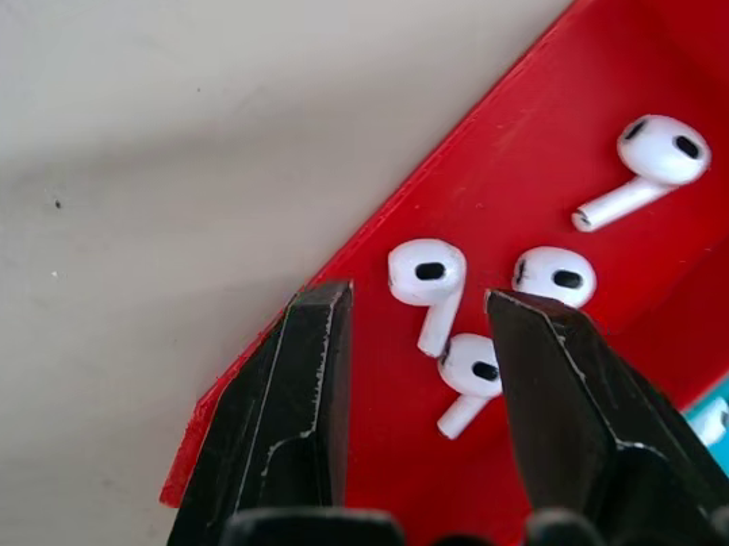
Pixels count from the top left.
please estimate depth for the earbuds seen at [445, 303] 127 millimeters
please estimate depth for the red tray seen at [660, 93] 117 millimeters
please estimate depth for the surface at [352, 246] 126 millimeters
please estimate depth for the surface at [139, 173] 120 millimeters
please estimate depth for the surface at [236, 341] 135 millimeters
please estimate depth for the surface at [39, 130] 115 millimeters
